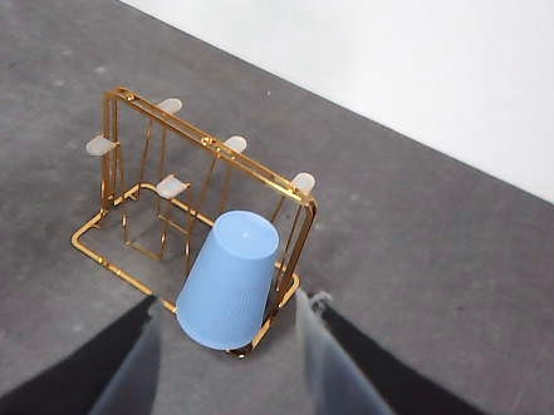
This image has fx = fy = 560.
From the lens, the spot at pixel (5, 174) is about 63.5 centimetres away.
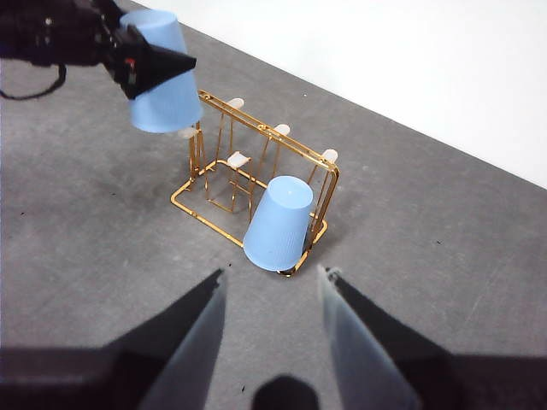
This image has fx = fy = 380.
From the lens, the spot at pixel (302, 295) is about 53.4 centimetres away.
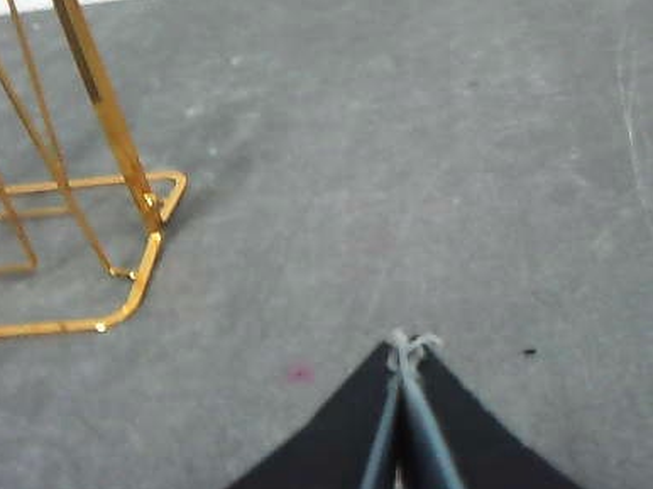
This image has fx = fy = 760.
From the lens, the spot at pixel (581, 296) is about 30.6 centimetres away.
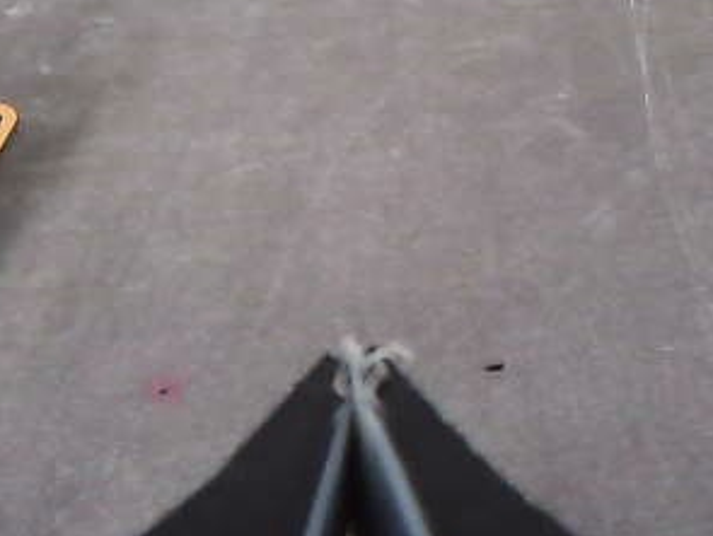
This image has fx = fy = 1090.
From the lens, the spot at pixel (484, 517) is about 9.2 centimetres away.
